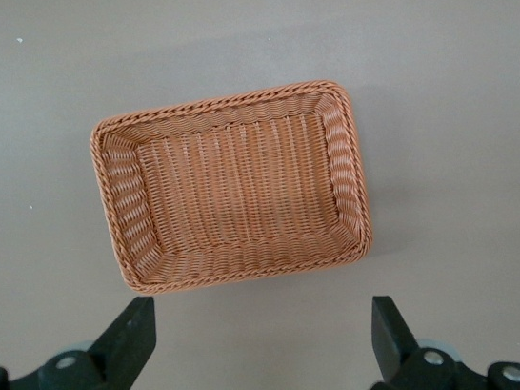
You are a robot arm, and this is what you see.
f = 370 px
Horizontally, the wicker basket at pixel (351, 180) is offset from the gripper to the right.
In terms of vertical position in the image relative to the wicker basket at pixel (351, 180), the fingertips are further down.
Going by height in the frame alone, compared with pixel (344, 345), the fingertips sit higher.
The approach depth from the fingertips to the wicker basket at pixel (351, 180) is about 325 millimeters.
